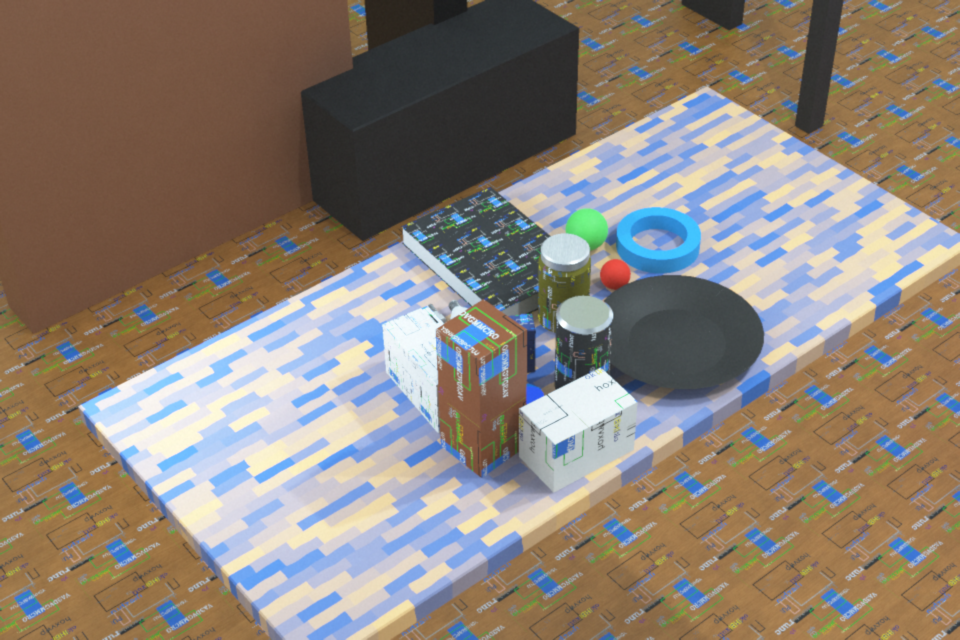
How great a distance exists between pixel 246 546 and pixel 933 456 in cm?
177.7

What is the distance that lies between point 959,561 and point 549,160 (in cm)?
146.8

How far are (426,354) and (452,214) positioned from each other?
0.336 m

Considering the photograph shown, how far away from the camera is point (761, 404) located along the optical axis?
10.252ft

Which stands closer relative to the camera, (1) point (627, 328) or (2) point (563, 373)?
(2) point (563, 373)

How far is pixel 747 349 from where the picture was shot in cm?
185.9

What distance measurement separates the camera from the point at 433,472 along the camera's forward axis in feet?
5.701

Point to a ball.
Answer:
(615, 274)

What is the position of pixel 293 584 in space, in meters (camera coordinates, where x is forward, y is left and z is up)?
(1.621, 0.200, -0.283)

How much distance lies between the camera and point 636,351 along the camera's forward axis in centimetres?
187.7

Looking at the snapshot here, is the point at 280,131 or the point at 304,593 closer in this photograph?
the point at 304,593

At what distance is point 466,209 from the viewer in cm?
205.6

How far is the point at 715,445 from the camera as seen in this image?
9.976 feet

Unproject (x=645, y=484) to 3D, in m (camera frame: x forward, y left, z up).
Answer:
(2.966, -0.324, -0.322)

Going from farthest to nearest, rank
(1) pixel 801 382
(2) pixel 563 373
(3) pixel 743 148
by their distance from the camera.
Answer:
1. (1) pixel 801 382
2. (3) pixel 743 148
3. (2) pixel 563 373

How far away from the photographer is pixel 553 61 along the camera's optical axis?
3645 millimetres

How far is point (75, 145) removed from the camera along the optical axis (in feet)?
10.270

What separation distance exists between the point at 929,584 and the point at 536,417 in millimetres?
1376
